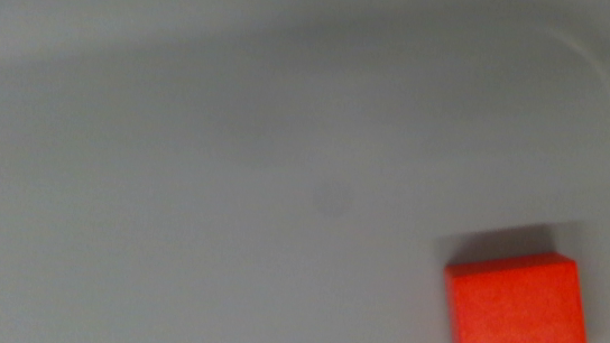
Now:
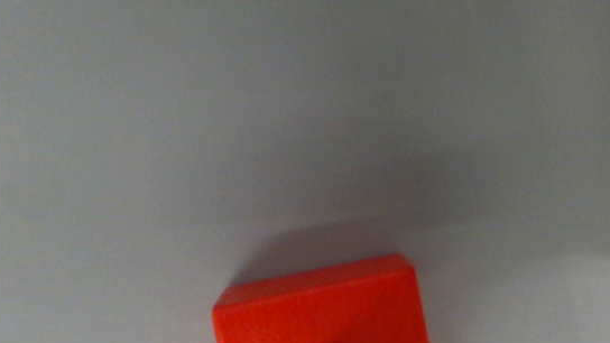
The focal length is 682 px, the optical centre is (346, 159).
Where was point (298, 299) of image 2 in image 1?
[504, 276]
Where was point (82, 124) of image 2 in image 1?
[364, 156]
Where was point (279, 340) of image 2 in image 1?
[491, 299]
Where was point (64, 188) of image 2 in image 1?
[350, 195]
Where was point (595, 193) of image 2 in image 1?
out of view
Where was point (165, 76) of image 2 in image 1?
[417, 130]
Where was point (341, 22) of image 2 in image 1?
[531, 103]
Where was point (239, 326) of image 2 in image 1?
[467, 289]
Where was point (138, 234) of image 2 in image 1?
[393, 227]
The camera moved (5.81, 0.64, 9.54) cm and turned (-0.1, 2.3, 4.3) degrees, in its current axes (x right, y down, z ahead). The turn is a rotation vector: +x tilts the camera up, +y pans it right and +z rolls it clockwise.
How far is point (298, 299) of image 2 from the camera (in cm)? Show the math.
Match in image 1: (504, 276)
Lens distortion: small
With the camera's turn undone = (504, 276) rotated by (0.1, -2.3, -4.3) degrees = (484, 263)
Disparity in x = 484 - 298 = 186 px
Pixels from centre = 484 - 346 = 138 px
Depth = (focal length × move right - pixels from centre × move ahead) / disparity = (682 × 5.81 - 138 × 9.54) / 186 = (3962.42 - 1316.52) / 186 = 2645.9 / 186 = 14.2 cm
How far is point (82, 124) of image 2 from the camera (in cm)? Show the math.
Match in image 1: (364, 156)
Lens distortion: small
With the camera's turn undone = (364, 156) rotated by (0.1, -2.3, -4.3) degrees = (336, 154)
Disparity in x = 336 - 82 = 254 px
Pixels from centre = 336 - 346 = -10 px
Depth = (focal length × move right - pixels from centre × move ahead) / disparity = (682 × 5.81 - (-10) × 9.54) / 254 = (3962.42 - (-95.4)) / 254 = 4057.82 / 254 = 16.0 cm
